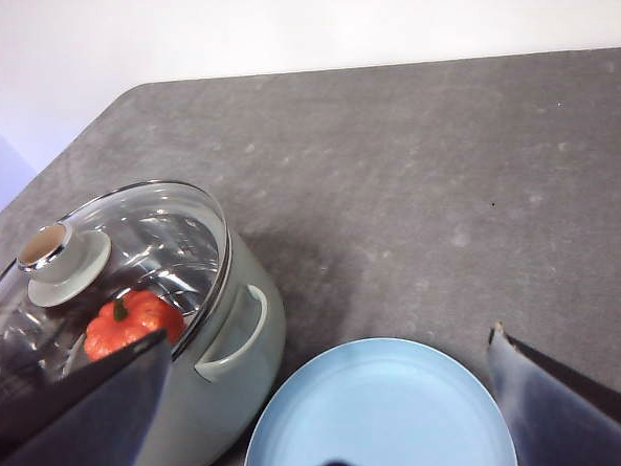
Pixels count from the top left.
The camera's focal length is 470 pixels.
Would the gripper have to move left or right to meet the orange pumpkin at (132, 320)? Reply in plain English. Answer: To reach the orange pumpkin at (132, 320), the hand has to go left.
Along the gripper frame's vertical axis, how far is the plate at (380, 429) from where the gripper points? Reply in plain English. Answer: The up/down offset of the plate at (380, 429) from the tool axis, in the gripper's frame, is 19.9 centimetres down.
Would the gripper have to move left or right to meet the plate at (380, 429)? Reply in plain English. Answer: To reach the plate at (380, 429), the hand has to go right.
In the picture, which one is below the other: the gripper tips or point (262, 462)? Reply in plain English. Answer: Point (262, 462) appears below the gripper tips in the picture.
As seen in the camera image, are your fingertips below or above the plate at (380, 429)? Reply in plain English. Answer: In the camera image, the fingertips are above the plate at (380, 429).
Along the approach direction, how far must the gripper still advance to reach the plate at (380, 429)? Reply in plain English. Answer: In the gripper's forward direction, the gap from the tips to the plate at (380, 429) measures 18.5 centimetres.
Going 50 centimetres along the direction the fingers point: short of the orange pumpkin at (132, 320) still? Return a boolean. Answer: false
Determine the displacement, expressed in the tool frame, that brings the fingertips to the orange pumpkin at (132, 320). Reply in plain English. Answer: The TCP reaches the orange pumpkin at (132, 320) after a tool-frame translation of 16.1 centimetres to the left, 12.2 centimetres down and 22.5 centimetres forward.
